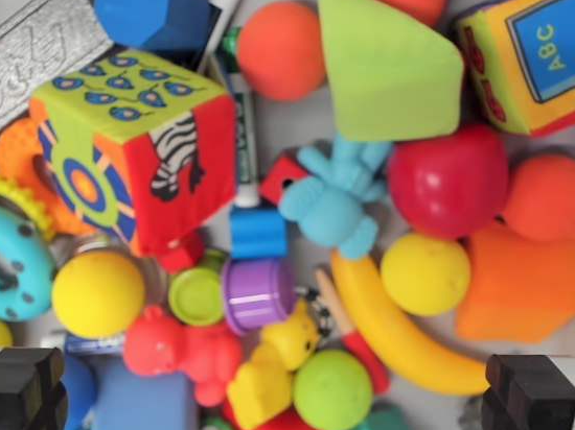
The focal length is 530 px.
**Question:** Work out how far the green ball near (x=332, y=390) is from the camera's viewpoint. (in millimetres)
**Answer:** 387 mm.

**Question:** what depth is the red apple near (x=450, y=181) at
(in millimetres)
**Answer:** 331 mm.

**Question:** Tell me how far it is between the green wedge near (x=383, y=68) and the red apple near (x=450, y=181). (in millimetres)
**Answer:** 89 mm.

